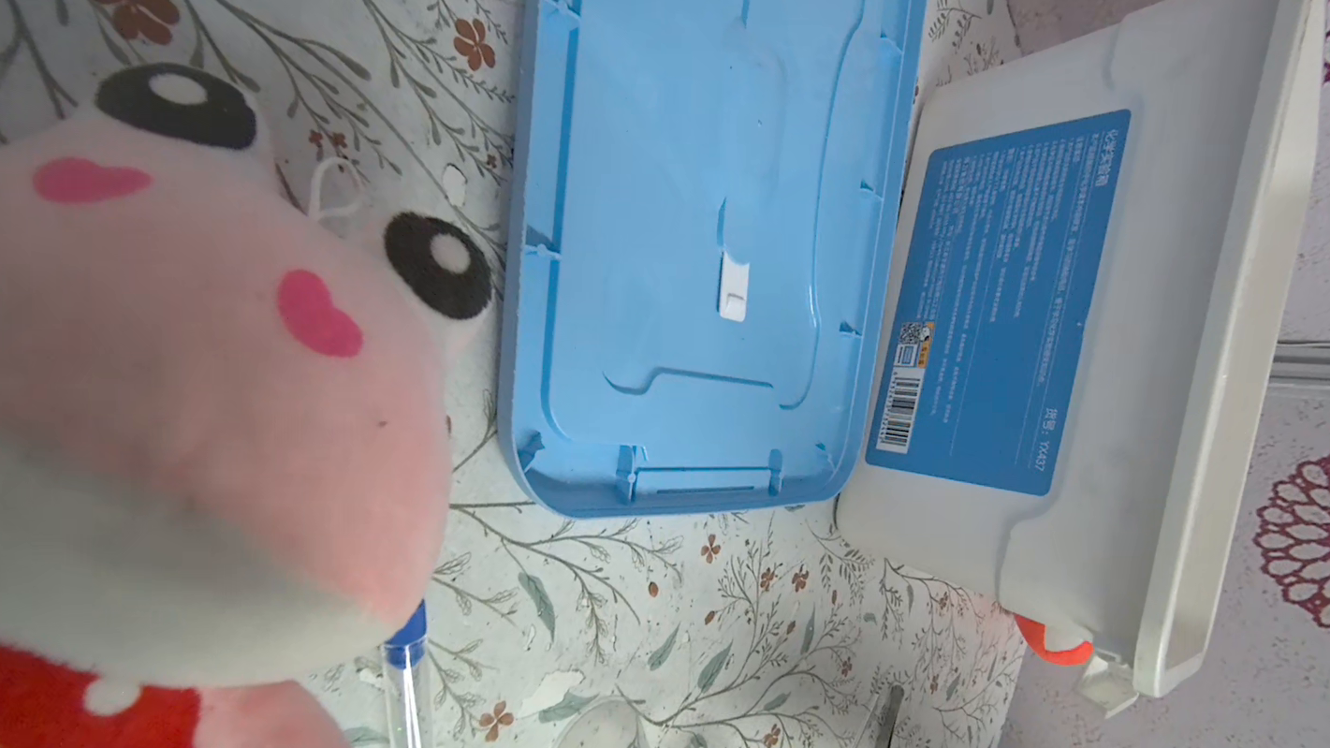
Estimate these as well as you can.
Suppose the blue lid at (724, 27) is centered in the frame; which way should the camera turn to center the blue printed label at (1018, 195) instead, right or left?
right
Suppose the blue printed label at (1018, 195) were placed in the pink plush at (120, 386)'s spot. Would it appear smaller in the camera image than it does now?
no
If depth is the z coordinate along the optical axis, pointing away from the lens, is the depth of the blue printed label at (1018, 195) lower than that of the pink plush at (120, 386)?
no
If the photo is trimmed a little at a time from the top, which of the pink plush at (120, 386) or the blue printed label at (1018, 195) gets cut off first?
the blue printed label
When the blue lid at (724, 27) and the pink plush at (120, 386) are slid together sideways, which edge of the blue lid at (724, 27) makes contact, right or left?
left
